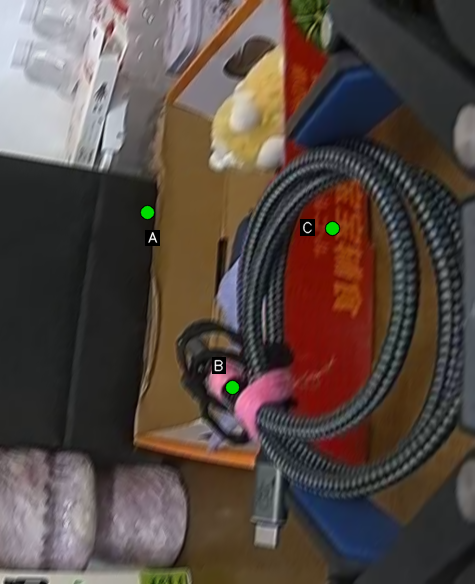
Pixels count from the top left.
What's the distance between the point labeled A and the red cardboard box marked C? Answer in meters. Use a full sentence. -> Measured point to point, the point labeled A and the red cardboard box marked C are 0.254 m apart.
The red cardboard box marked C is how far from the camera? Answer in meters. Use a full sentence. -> Along the camera's viewing axis, the red cardboard box marked C is 0.356 m out.
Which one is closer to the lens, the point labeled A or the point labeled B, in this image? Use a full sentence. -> In this photo, of the point labeled A and the point labeled B, the one closer to the camera is the point labeled B.
